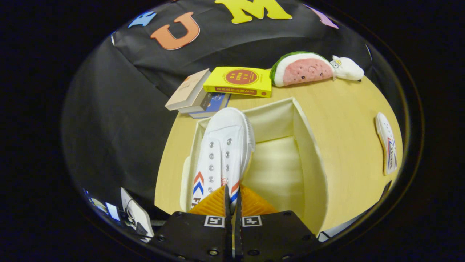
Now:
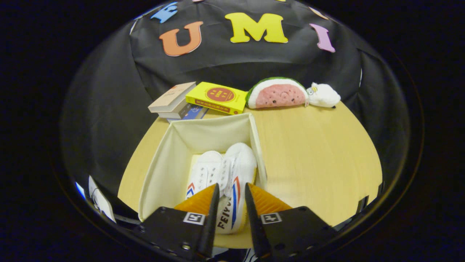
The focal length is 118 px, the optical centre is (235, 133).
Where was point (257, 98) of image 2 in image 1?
[284, 75]
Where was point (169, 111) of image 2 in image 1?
[189, 105]
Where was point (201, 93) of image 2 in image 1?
[219, 79]
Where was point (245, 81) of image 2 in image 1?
[262, 59]
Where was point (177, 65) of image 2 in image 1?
[183, 57]
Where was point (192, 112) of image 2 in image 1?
[214, 101]
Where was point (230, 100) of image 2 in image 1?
[254, 81]
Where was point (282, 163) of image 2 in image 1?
[325, 147]
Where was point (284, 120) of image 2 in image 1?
[317, 98]
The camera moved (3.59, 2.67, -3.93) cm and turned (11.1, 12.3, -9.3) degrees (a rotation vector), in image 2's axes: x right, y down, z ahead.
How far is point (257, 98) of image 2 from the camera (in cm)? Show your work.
In image 1: (284, 75)
Lens distortion: too large to triangulate
Depth ≈ 46.2 cm
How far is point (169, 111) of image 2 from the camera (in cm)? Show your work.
In image 1: (189, 105)
Lens distortion: too large to triangulate
Depth ≈ 43.6 cm
